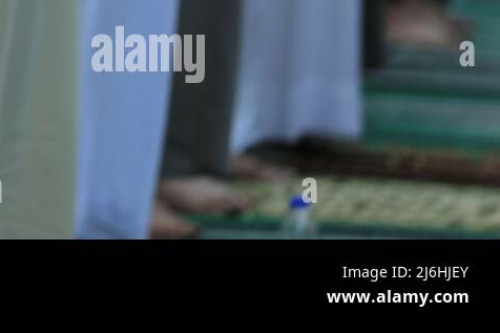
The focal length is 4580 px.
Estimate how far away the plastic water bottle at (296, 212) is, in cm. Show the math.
Edges: (299, 192), (299, 238)
Actual span ≈ 10.7 cm
Span in the image = 238 - 192 = 46 px
Distance = focal length · actual span / span in the image = 4580 · 10.7 / 46 = 1065.3 cm
